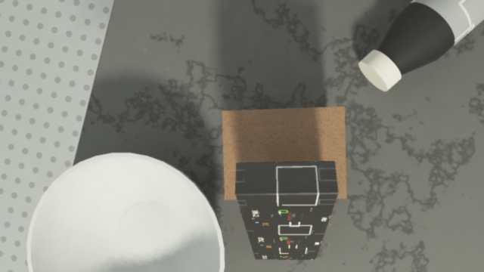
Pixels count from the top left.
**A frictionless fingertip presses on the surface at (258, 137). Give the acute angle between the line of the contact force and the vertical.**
~0°

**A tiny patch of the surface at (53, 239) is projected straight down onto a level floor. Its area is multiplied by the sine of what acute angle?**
~20°

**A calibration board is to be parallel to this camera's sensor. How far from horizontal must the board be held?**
~6°

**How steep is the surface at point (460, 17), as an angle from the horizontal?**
~23°

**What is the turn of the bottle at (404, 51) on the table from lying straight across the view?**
~42°

